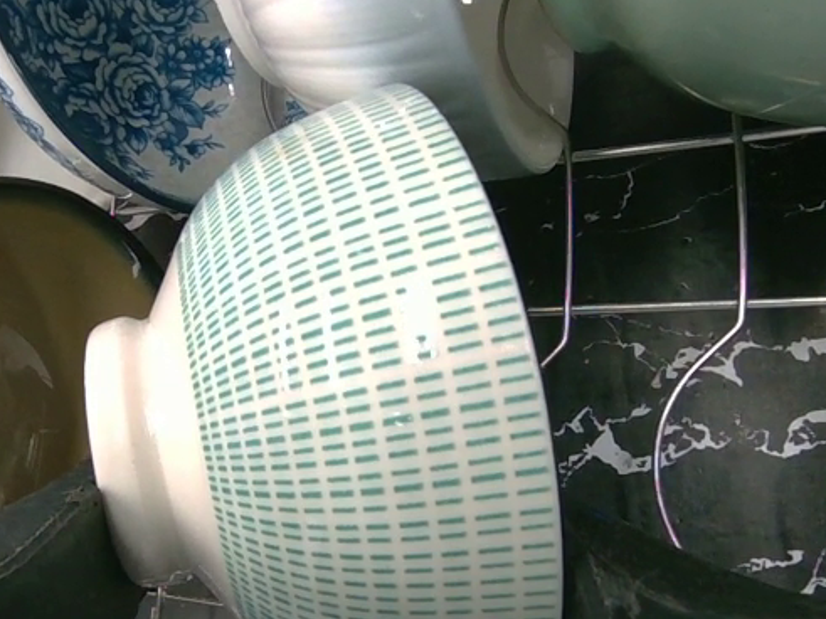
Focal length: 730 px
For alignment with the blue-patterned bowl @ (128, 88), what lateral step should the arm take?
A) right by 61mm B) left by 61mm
B) left by 61mm
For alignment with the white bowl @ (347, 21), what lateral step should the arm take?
Right by 6mm
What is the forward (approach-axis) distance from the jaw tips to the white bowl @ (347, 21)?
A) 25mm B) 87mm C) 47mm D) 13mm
C) 47mm
